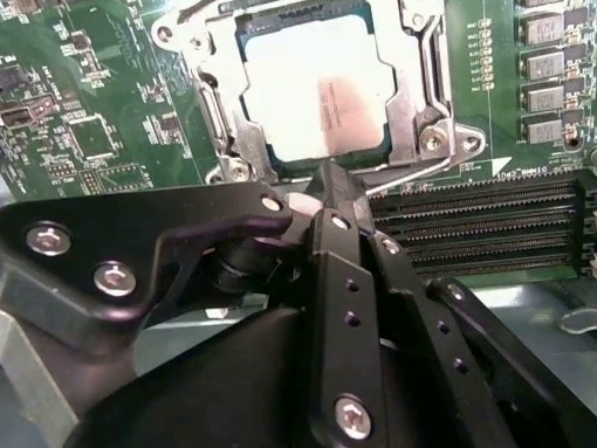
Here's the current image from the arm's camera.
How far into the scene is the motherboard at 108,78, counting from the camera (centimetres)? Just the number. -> 16.8
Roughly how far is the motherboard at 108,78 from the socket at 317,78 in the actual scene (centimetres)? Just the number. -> 7.9
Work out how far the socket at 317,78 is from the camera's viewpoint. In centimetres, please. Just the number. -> 14.8
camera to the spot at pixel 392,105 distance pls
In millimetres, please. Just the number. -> 150
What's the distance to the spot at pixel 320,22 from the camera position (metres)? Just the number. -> 0.140
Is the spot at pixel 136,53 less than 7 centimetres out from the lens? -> no
